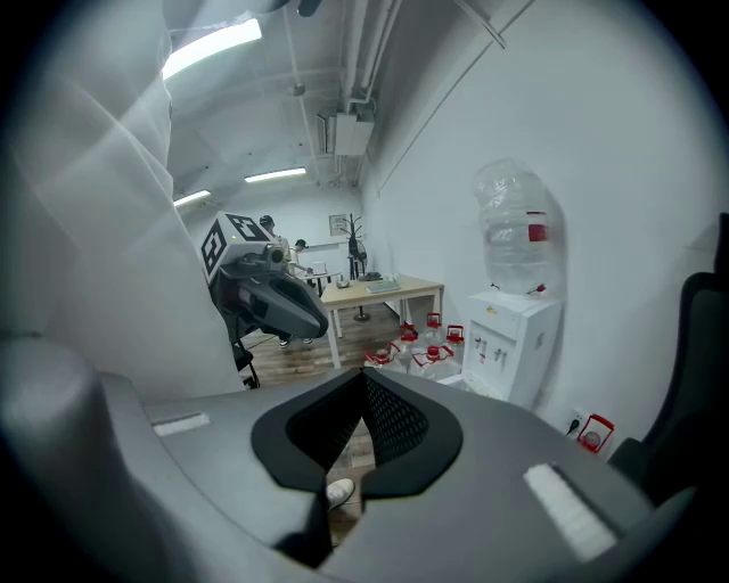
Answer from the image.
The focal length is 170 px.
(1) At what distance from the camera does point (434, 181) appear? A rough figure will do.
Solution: 1.2 metres.
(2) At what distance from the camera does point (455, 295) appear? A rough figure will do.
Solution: 1.2 metres.
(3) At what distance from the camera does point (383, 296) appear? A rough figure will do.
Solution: 1.3 metres.
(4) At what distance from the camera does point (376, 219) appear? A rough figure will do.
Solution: 3.3 metres.
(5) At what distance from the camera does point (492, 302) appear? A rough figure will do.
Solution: 0.6 metres.
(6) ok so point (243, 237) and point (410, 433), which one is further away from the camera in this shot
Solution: Point (243, 237).
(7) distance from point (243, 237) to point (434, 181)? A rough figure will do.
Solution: 1.5 metres.
